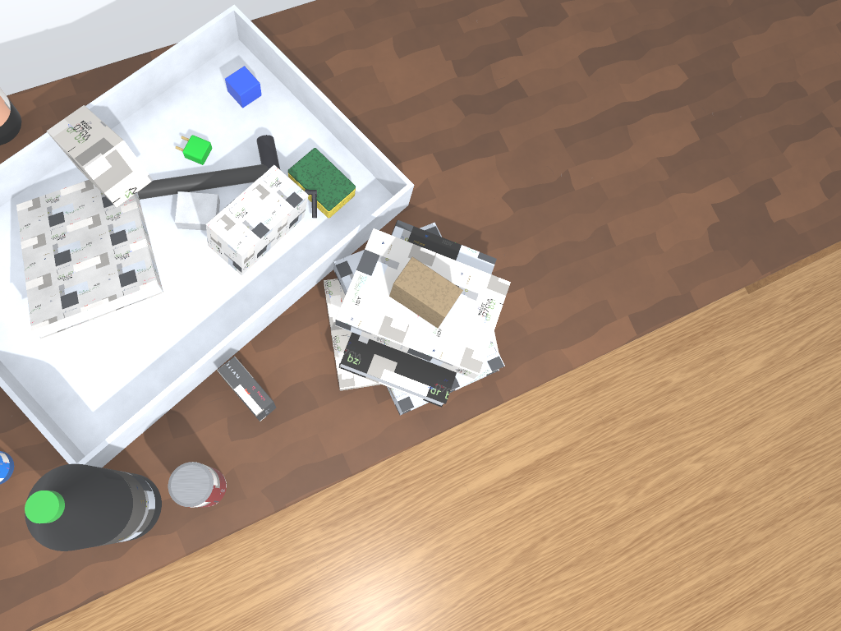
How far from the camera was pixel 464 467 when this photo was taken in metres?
1.762

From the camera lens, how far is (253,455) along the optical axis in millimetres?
1000

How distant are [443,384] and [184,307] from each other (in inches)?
15.59

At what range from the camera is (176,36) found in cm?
150.6

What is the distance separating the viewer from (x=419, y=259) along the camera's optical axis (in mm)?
985

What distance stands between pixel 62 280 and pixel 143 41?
0.770m

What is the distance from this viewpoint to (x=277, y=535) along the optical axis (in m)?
1.663

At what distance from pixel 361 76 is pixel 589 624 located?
134.9 cm

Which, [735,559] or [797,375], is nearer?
[735,559]

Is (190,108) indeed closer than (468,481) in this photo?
Yes

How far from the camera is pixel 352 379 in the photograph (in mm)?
1034

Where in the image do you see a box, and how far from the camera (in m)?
[100,155], 0.930 m

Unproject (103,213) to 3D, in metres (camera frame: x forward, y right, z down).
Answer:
(0.981, -0.437, -0.141)

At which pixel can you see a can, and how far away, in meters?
(196, 485), 0.854 meters

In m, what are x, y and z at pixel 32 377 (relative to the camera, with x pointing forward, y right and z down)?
(0.984, -0.537, 0.086)

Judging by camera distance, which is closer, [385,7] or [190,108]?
[190,108]

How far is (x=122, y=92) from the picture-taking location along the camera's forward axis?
1.047 m

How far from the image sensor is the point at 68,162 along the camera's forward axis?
107.1 centimetres

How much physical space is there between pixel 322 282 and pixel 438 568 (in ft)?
3.004
